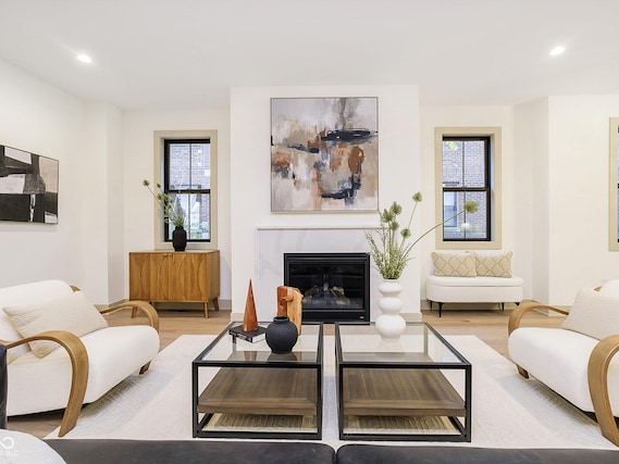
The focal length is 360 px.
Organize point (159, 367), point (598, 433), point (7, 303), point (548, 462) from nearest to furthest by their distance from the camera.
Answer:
1. point (548, 462)
2. point (598, 433)
3. point (7, 303)
4. point (159, 367)

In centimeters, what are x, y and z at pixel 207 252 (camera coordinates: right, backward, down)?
(-132, -477, 27)

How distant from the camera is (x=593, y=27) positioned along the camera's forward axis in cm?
309

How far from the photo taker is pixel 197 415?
1.93 m

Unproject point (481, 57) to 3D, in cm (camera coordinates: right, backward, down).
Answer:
(175, -364, -178)

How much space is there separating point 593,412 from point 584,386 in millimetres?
250

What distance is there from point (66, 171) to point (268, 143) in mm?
2611

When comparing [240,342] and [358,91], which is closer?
[240,342]

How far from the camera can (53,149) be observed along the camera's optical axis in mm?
4498

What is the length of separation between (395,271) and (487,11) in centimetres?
225

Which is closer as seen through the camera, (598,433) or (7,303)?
(598,433)

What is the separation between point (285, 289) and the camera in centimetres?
240

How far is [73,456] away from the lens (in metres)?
0.99

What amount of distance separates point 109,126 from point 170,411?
4.20m

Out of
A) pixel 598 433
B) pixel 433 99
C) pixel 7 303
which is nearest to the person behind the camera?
pixel 598 433

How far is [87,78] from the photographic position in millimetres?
4252

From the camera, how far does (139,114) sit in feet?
17.5

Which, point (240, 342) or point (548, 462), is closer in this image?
point (548, 462)

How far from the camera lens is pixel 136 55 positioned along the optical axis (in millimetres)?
3682

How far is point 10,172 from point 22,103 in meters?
0.79

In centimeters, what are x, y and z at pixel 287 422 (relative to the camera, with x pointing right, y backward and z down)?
(-12, -208, 109)

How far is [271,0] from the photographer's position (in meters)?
2.78

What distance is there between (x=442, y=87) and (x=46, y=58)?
4332mm
